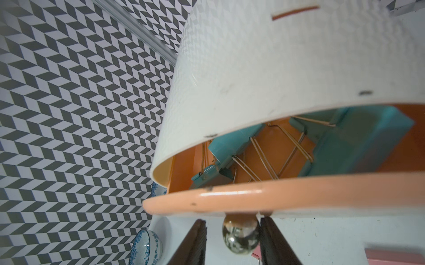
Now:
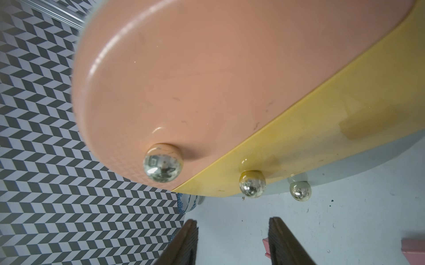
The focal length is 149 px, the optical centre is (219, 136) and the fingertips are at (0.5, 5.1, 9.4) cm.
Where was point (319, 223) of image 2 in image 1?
[304, 231]
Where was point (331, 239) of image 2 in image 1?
[312, 245]
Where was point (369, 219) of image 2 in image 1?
[343, 232]
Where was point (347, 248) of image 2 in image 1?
[324, 252]
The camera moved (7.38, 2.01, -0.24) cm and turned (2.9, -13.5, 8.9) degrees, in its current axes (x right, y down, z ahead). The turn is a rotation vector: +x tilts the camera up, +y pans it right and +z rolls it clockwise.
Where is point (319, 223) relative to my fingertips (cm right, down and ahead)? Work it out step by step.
Match in image 1: (304, 231)
Lens distortion: small
Corrected for the turn = (304, 231) rotated by (-2.9, 13.5, -8.9) degrees = (383, 243)
Shift in x = 383 − 319 = 64 px
Pixels from centre = 383 − 219 = 164 px
Depth = (focal length × move right − pixels from centre × move ahead) ÷ shift = (149 × 7.38 − 164 × (-0.24)) ÷ 64 = (1099.62 − (-39.36)) ÷ 64 = 1138.98 ÷ 64 = 17.8 cm
Right of the camera ≈ 12.1 cm
Down from the camera ≈ 9.6 cm
From the fingertips = (right, down, depth) − fingertips = (12.1, 9.6, 17.8) − (0.5, 5.1, 9.4) = (11.6, 4.5, 8.4) cm
Is that point where the fingertips would close? no
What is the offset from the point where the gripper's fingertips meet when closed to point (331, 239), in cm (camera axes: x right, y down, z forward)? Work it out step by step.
Match in image 1: (312, 245)
Lens distortion: small
Corrected for the turn = (312, 245) rotated by (-2.9, 13.5, -8.9) degrees = (400, 261)
Shift in x = 400 − 331 = 69 px
Pixels from centre = 400 − 219 = 181 px
Depth = (focal length × move right − pixels from centre × move ahead) ÷ shift = (149 × 7.38 − 181 × (-0.24)) ÷ 69 = (1099.62 − (-43.44)) ÷ 69 = 1143.06 ÷ 69 = 16.6 cm
Right of the camera ≈ 12.6 cm
Down from the camera ≈ 10.8 cm
From the fingertips = (right, down, depth) − fingertips = (12.6, 10.8, 16.6) − (0.5, 5.1, 9.4) = (12.1, 5.7, 7.2) cm
Is that point where the fingertips would close? no
